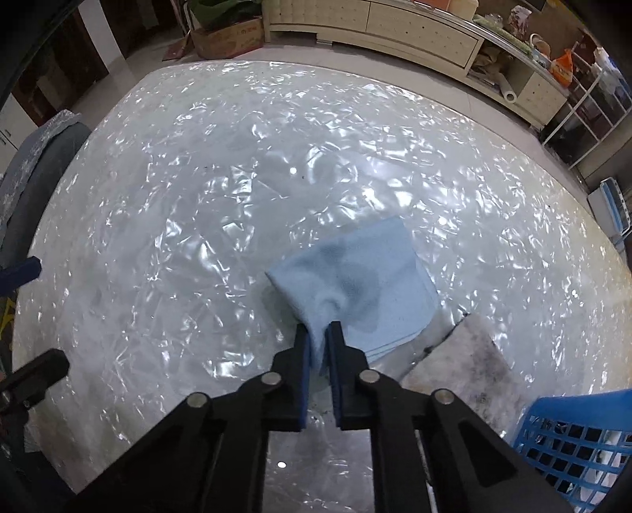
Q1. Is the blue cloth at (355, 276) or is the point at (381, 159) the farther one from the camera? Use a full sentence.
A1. For the blue cloth at (355, 276) versus the point at (381, 159), the deeper object is the point at (381, 159).

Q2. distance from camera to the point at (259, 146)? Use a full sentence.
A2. The distance between the lens and the point at (259, 146) is 19.5 cm.

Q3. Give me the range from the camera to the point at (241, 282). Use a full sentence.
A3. The distance between the lens and the point at (241, 282) is 16.3 cm.

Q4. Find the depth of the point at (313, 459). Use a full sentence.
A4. The range from the camera to the point at (313, 459) is 13.0 cm.

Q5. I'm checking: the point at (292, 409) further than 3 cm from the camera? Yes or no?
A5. yes

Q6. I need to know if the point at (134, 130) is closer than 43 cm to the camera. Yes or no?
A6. yes

